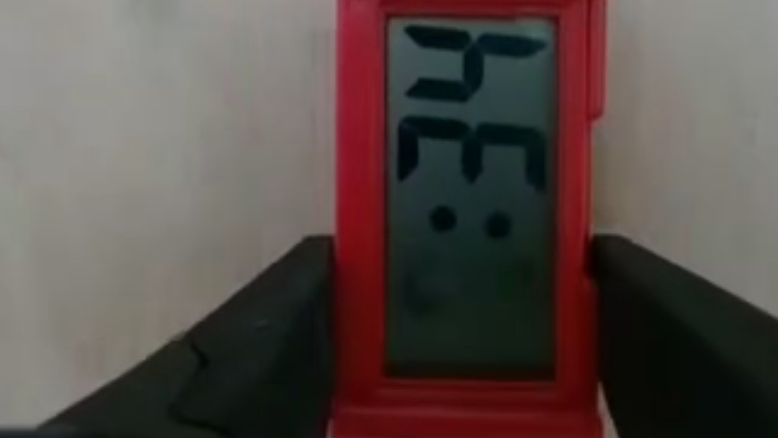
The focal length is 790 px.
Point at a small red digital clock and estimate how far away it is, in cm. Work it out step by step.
Position in the image: (475, 200)
Opposite edges: (336, 197), (589, 200)
Size in pixels = sqrt((589 - 336)^2 + (200 - 197)^2) = 253 px
True size ≈ 3.1 cm
Depth = focal length * true size / size in pixels = 790 * 3.1 / 253 = 9.7 cm
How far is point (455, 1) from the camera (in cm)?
9.6
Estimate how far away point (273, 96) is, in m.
0.118
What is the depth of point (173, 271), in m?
0.118
